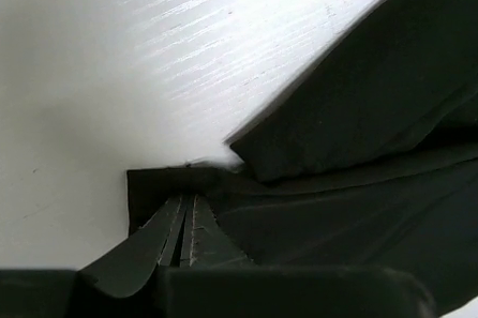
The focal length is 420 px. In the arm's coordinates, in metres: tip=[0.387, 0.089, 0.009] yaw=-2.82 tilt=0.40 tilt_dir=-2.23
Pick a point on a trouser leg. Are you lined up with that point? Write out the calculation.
Trouser leg: at (163, 188)
Spot straight below the gripper: (187, 202)
Error right in the image ≈ -0.009 m
Error up in the image ≈ 0.011 m
Image right, in the arm's axes = (cos(yaw), sin(yaw)) = (cos(-2.82), sin(-2.82)) = (-0.949, -0.316)
Image up, in the arm's axes = (-sin(yaw), cos(yaw)) = (0.316, -0.949)
Move = error right × image right + error up × image up = -0.009 × (-0.949, -0.316) + 0.011 × (0.316, -0.949) = (0.012, -0.008) m
Goal = tip + move = (0.387, 0.089) + (0.012, -0.008) = (0.399, 0.081) m
Length of the move = √(0.012² + (-0.008)²) = 0.014 m
Lined up (within 0.02 m)? 0.014 < 0.02, so yes
